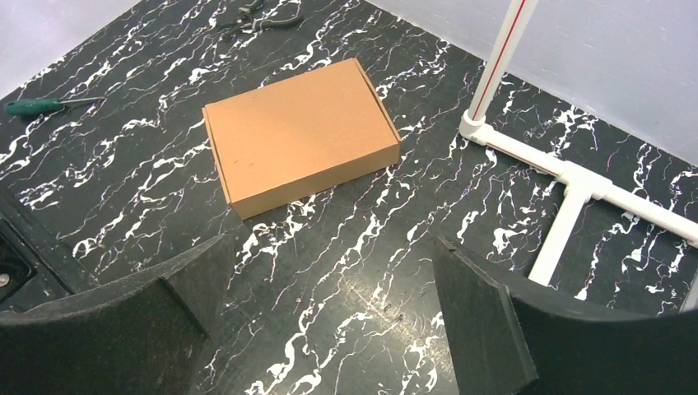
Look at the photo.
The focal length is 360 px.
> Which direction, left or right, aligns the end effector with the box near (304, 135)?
Should be left.
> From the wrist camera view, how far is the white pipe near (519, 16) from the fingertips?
The gap is 36.3 cm.
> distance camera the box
53.1 cm, roughly.
